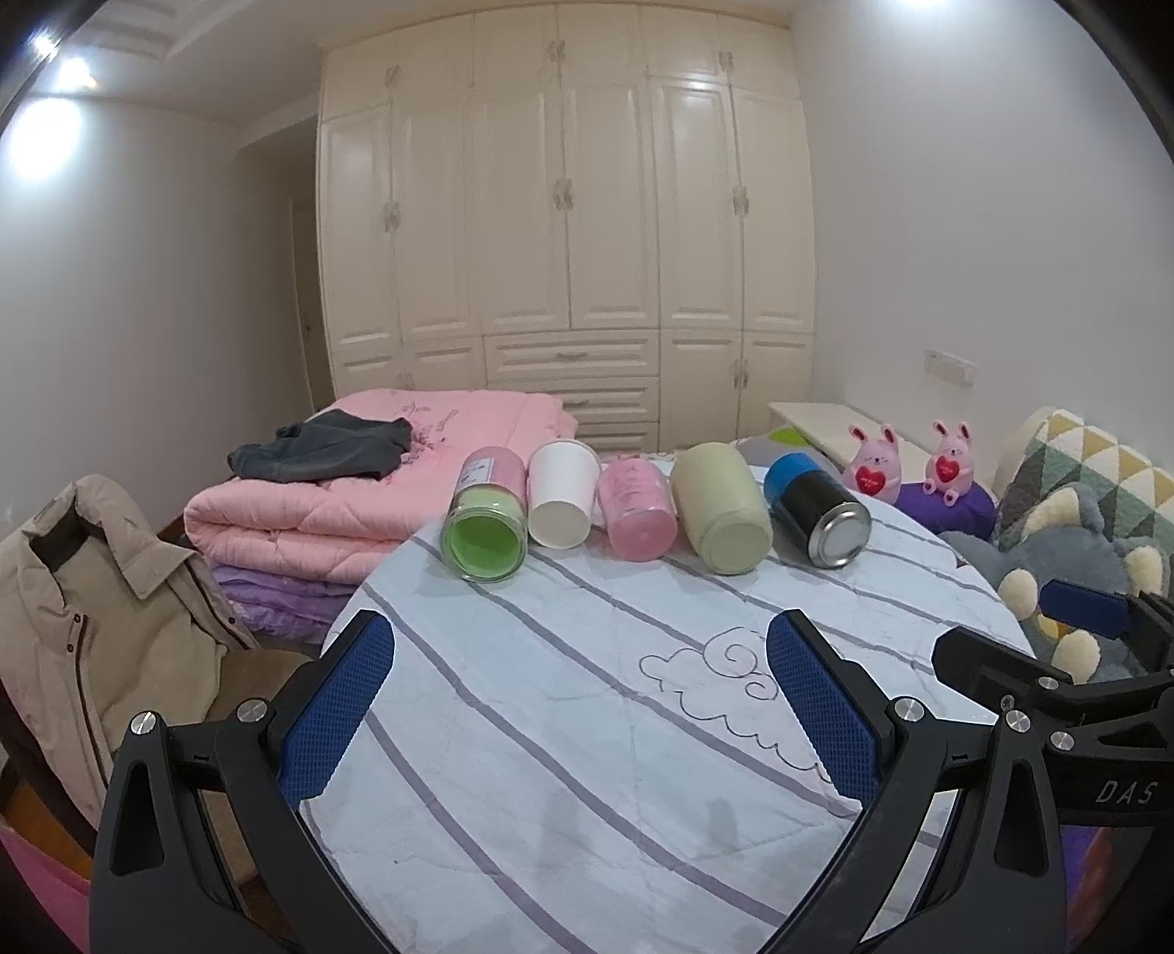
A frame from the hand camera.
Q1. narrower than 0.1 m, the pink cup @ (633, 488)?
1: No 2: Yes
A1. 2

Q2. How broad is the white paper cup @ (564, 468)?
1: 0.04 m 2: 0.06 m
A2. 2

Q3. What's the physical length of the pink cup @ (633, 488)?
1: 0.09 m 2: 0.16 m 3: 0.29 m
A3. 1

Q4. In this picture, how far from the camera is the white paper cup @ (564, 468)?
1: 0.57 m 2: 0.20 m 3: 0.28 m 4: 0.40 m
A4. 4

